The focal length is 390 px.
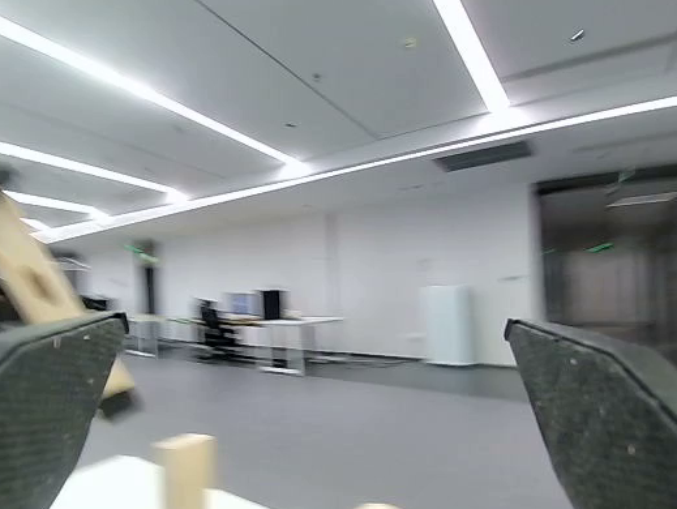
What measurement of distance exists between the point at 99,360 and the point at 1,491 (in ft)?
0.104

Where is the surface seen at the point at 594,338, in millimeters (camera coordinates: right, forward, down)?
(45, 71, 15)

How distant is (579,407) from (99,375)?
95 mm

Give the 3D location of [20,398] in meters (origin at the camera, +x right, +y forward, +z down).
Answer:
(-0.050, 0.058, 0.023)

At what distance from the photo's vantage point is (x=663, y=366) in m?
0.062

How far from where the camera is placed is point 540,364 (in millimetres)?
82

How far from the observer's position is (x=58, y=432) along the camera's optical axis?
2.65 inches

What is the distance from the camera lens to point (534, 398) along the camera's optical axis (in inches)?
3.35

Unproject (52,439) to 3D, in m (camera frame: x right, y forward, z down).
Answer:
(-0.051, 0.066, 0.033)

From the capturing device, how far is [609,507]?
61 mm

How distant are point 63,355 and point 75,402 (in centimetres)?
1.1

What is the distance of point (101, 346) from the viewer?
0.271 ft

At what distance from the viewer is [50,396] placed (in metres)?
0.066

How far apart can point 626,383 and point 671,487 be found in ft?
0.048

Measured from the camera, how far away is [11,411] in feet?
0.184

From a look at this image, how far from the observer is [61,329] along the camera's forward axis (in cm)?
7.2

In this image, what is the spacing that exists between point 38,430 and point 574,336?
0.097m

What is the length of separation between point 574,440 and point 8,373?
95mm
